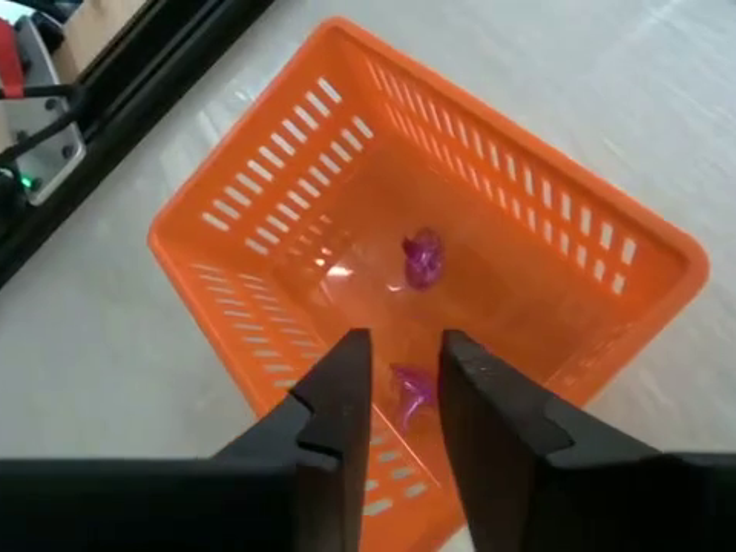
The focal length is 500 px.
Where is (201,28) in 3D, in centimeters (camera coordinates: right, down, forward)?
(-10.0, -14.8, 29.6)

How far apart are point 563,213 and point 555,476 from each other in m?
0.11

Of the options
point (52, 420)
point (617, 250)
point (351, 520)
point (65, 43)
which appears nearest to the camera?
point (351, 520)

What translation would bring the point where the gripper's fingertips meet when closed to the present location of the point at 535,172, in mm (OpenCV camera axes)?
(38, -48, 35)

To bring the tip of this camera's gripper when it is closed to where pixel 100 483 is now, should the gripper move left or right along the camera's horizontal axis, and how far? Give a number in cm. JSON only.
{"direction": "left", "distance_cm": 2.8}

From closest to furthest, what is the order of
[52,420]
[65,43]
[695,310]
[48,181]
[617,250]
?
[617,250], [695,310], [52,420], [48,181], [65,43]

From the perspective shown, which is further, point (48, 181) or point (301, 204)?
point (48, 181)

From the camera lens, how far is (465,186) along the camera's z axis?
19.9 cm

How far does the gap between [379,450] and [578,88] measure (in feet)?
0.52

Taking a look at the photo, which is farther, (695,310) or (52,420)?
(52,420)

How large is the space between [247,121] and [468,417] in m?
0.15

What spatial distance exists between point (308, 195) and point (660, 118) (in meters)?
0.14

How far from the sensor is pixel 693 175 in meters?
0.17

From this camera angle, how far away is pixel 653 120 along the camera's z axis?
182mm

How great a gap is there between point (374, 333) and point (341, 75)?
4.06 inches

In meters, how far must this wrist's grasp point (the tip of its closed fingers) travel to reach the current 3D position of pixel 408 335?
0.09

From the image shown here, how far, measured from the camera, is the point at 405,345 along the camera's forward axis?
7.68 inches

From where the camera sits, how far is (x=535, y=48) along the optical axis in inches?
8.34

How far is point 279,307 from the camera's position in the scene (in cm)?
21.5

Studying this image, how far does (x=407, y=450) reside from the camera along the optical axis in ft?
0.59

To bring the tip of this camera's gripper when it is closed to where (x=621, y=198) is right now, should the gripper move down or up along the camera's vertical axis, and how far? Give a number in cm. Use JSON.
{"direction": "up", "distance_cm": 3.7}

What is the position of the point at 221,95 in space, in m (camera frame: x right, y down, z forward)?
(-0.087, -0.107, 0.295)

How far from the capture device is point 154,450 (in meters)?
0.24

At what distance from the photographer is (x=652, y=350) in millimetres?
162

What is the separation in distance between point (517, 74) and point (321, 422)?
193 millimetres

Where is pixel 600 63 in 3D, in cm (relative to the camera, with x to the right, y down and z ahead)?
(9.2, -8.4, 19.7)

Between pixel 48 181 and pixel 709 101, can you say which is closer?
pixel 709 101
